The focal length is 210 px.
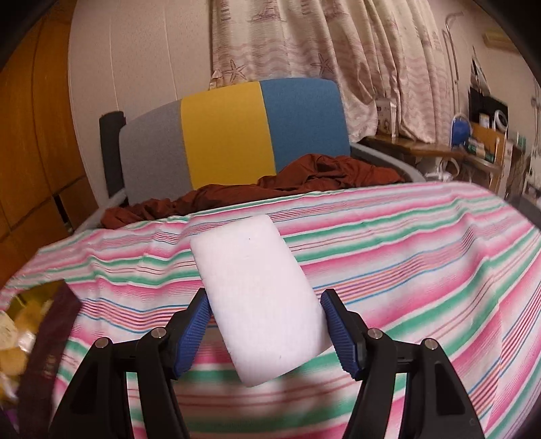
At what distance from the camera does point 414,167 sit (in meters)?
0.715

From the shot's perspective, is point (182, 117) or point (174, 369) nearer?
point (174, 369)

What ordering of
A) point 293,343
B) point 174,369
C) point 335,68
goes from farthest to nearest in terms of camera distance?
point 335,68, point 293,343, point 174,369

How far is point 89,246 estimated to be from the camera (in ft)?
1.170

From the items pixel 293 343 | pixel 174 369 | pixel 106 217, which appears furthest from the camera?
pixel 106 217

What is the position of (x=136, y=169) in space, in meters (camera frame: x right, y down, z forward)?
(-0.633, -0.325, 0.834)

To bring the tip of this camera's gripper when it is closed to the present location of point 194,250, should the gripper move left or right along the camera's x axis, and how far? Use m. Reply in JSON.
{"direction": "left", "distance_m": 0.045}

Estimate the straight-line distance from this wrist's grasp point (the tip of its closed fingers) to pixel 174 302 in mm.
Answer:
141

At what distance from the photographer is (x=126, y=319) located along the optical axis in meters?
0.192

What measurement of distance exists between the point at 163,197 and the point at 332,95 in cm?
95.0

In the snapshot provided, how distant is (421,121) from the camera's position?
886 mm

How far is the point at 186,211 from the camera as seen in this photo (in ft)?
1.406

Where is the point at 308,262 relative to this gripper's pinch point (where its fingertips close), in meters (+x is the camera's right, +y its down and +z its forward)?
(0.051, -0.004, 0.116)

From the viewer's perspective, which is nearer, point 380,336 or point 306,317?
point 380,336

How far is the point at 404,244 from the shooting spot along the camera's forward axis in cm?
24.2

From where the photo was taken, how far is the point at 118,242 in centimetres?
34.6

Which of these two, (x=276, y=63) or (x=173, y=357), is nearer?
(x=173, y=357)

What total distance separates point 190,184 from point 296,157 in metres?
0.490

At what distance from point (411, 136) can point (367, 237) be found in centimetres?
106.1

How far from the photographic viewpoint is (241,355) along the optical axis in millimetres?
90

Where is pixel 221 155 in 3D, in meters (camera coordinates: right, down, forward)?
(-0.188, -0.345, 0.835)

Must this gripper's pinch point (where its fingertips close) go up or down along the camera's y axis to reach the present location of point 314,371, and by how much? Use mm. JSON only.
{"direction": "down", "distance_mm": 70}

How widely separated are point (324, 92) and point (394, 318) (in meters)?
0.996

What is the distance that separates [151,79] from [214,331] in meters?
1.320

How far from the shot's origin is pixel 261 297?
107 mm

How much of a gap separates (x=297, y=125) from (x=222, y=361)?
0.908m

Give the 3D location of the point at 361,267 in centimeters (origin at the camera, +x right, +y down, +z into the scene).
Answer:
(11.3, 3.8, 22.4)
